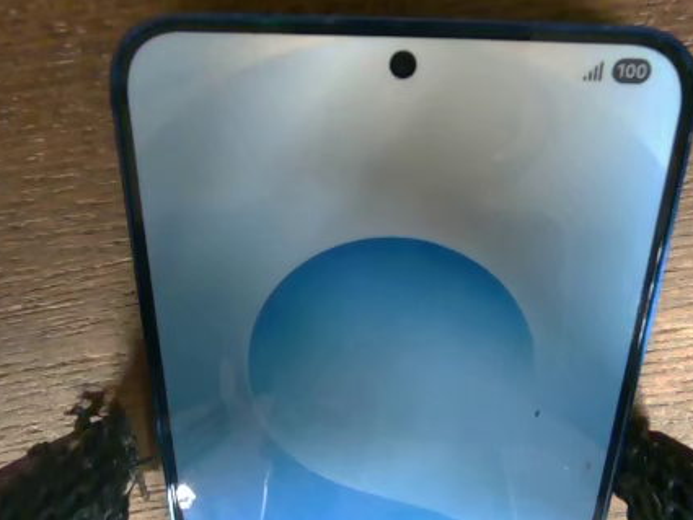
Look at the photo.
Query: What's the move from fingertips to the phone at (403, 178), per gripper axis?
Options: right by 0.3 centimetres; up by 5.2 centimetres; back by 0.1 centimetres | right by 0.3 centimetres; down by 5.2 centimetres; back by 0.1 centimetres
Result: right by 0.3 centimetres; up by 5.2 centimetres; back by 0.1 centimetres
